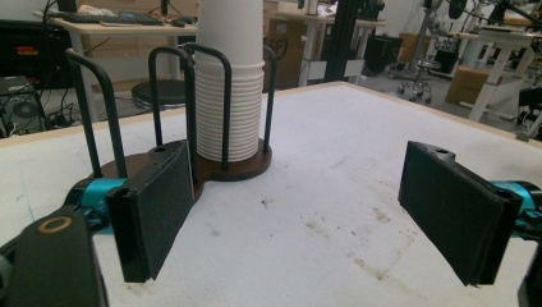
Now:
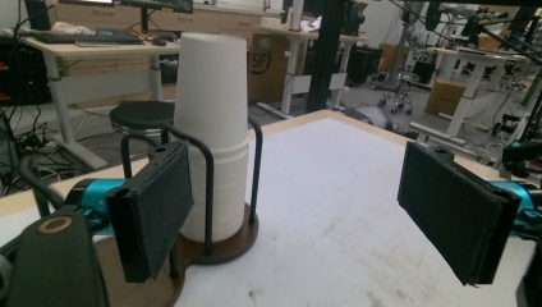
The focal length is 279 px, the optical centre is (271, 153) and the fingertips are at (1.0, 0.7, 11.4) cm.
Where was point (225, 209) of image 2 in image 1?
[241, 129]
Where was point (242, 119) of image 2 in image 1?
[257, 40]
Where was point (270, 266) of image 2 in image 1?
[282, 185]
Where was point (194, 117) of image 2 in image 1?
[215, 32]
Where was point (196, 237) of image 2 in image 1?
[213, 156]
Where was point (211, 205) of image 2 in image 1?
[228, 123]
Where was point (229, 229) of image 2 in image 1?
[244, 152]
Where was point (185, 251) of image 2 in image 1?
[204, 167]
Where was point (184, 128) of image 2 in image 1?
[205, 42]
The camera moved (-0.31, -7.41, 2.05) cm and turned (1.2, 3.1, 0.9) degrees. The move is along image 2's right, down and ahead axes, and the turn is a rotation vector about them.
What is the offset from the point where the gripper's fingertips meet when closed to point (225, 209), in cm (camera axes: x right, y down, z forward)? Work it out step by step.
Same point in image 1: (241, 129)
Lens distortion: small
Corrected for the turn = (241, 129) rotated by (-1.2, -3.1, -0.9) degrees = (225, 135)
Parallax in y = 135 - 209 = -74 px
Pixels from centre = 135 - 153 = -18 px
Depth = (focal length · move down - pixels from centre · move ahead) / parallax = (279 · (-7.41) - (-18) · 2.05) / (-74) = (-2067.39 - (-36.9)) / (-74) = -2030.49 / (-74) = 27.4 cm
Right of the camera = (x - centre x) · depth / focal length = (225 - 271) · 27.4 / 279 = -4.5 cm
Down from the camera = (y - centre y) · depth / focal length = (209 - 153) · 27.4 / 279 = 5.5 cm
From the fingertips = (right, down, depth) - fingertips = (-4.5, 5.5, 27.4) - (1.0, 0.7, 11.4) = (-5.5, 4.8, 16.0) cm
Between the fingers? no
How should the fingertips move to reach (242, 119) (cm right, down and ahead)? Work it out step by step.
Same point in image 1: (257, 40)
Lens distortion: small
Corrected for the turn = (257, 40) rotated by (-1.2, -3.1, -0.9) degrees = (240, 47)
Parallax in y = 47 - 119 = -72 px
Pixels from centre = 47 - 153 = -106 px
Depth = (focal length · move down - pixels from centre · move ahead) / parallax = (279 · (-7.41) - (-106) · 2.05) / (-72) = (-2067.39 - (-217.3)) / (-72) = -1850.09 / (-72) = 25.7 cm
Right of the camera = (x - centre x) · depth / focal length = (242 - 271) · 25.7 / 279 = -2.7 cm
Down from the camera = (y - centre y) · depth / focal length = (119 - 153) · 25.7 / 279 = -3.1 cm
From the fingertips = (right, down, depth) - fingertips = (-2.7, -3.1, 25.7) - (1.0, 0.7, 11.4) = (-3.7, -3.8, 14.3) cm
Between the fingers? no
